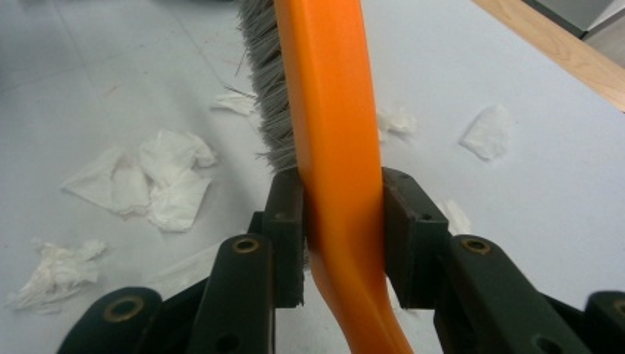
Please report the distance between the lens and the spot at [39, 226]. It's 201 millimetres away.
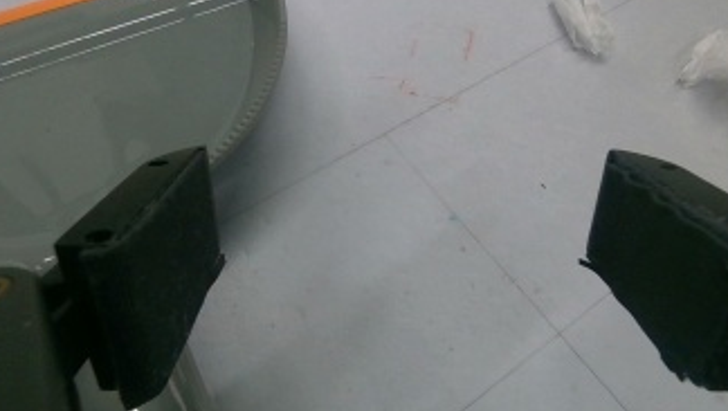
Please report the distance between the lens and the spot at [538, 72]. It's 201 millimetres away.
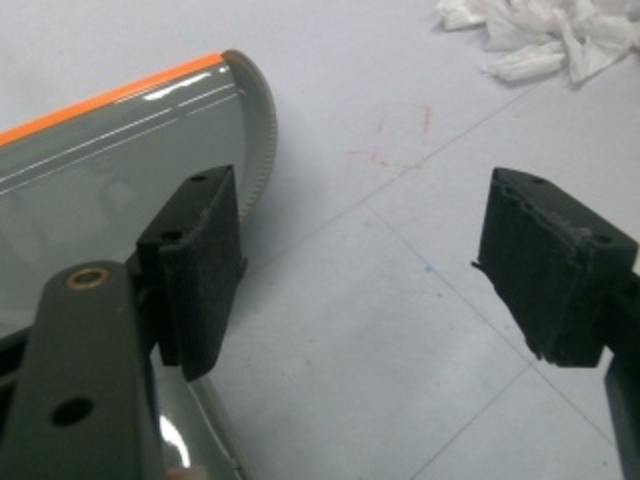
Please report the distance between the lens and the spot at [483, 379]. It's 149 millimetres away.
